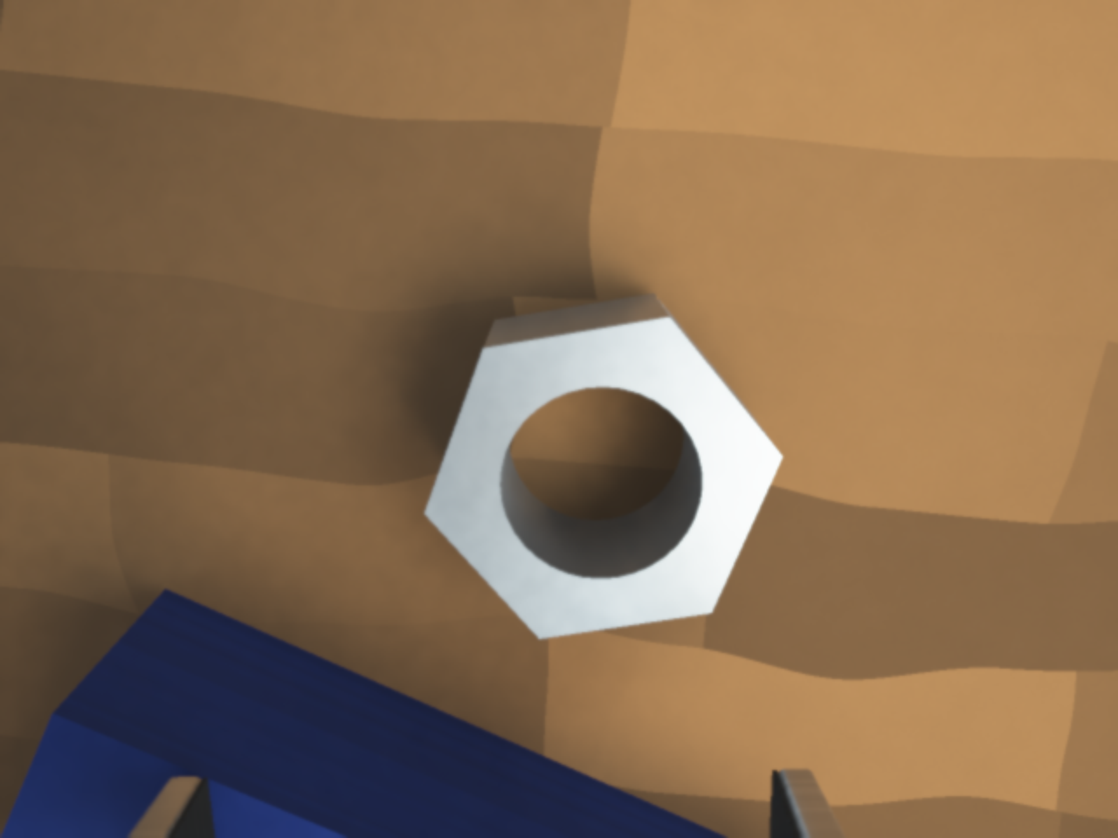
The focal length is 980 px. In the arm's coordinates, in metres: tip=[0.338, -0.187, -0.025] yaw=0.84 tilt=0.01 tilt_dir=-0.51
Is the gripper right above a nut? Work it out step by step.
Nut: pixel (631, 549)
Spot straight below the gripper: (508, 678)
Offset right in the picture ≈ 0.018 m
Offset up in the picture ≈ 0.027 m
Picture right, in the arm's axes = (cos(yaw), sin(yaw)) = (cos(0.84), sin(0.84)) = (0.667, 0.745)
Picture up, in the arm's axes = (-sin(yaw), cos(yaw)) = (-0.745, 0.667)
Move = offset right × picture right + offset up × picture up = 0.018 × (0.667, 0.745) + 0.027 × (-0.745, 0.667) = (-0.008, 0.031) m
Target = tip + move = (0.338, -0.187) + (-0.008, 0.031) = (0.330, -0.156) m
Length of the move = √((-0.008)² + 0.031²) = 0.032 m
Lined up (within 0.02 m)? 0.032 ≥ 0.02, so no
